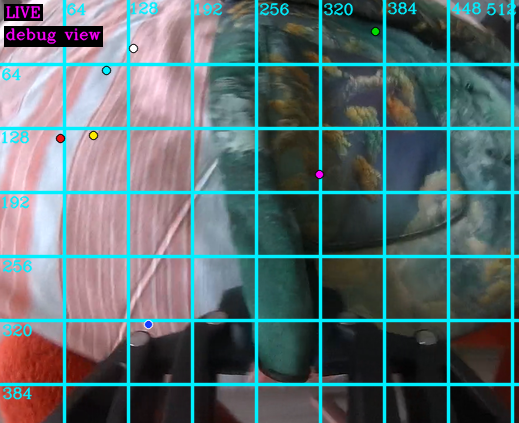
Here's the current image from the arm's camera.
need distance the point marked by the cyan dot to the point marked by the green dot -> 263 millimeters
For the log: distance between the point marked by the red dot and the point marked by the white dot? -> 105 millimeters
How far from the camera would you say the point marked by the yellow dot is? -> 141 millimeters
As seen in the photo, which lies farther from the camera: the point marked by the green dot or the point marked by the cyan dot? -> the point marked by the green dot
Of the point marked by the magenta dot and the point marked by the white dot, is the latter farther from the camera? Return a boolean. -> true
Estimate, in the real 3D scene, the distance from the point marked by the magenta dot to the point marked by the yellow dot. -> 144 millimeters
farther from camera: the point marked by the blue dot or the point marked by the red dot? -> the point marked by the red dot
